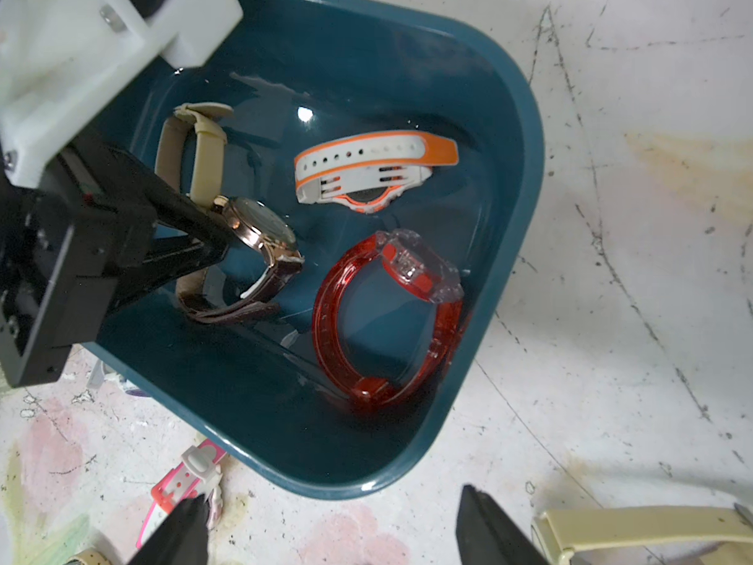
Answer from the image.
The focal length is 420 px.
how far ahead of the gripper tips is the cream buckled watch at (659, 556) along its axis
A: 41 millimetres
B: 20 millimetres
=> A
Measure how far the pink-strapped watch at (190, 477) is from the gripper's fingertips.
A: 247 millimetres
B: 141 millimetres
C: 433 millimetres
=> B
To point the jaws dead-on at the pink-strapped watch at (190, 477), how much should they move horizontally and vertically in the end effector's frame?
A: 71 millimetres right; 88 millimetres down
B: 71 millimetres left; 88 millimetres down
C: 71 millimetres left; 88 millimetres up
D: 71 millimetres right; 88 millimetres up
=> B
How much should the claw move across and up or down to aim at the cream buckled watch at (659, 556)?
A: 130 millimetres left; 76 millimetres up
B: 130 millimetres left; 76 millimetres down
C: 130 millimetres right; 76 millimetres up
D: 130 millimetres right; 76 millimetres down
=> D
